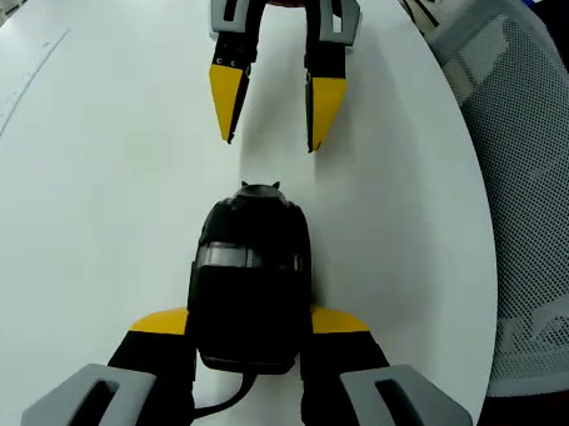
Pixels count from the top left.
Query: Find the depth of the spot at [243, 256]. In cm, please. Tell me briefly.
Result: In this image, the depth of the spot at [243, 256] is roughly 8.4 cm.
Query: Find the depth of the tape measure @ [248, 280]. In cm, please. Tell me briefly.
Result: In this image, the depth of the tape measure @ [248, 280] is roughly 8.3 cm.
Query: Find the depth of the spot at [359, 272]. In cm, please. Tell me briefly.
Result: In this image, the depth of the spot at [359, 272] is roughly 17.8 cm.
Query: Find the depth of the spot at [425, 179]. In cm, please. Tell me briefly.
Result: In this image, the depth of the spot at [425, 179] is roughly 20.5 cm.
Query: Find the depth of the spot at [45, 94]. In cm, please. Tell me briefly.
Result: In this image, the depth of the spot at [45, 94] is roughly 20.8 cm.
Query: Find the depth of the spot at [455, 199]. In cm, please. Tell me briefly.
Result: In this image, the depth of the spot at [455, 199] is roughly 20.2 cm.
